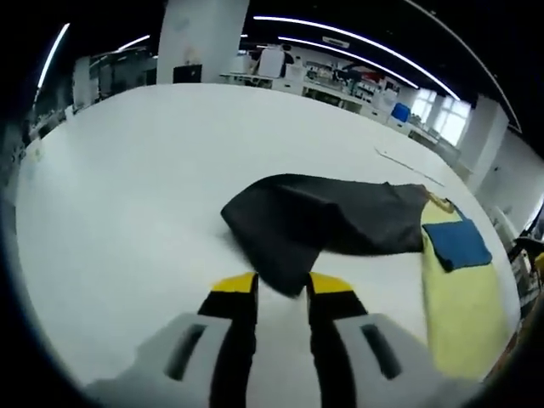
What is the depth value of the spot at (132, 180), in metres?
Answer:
Looks like 0.177 metres.
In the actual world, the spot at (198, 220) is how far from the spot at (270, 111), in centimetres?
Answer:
Around 43.9 centimetres.
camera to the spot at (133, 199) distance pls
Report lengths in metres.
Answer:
Its depth is about 0.156 metres.
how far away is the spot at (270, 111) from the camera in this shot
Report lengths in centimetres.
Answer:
I'd estimate 49.0 centimetres.
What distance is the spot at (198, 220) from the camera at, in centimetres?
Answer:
Around 15.9 centimetres.
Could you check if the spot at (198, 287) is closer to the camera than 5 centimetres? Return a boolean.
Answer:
false
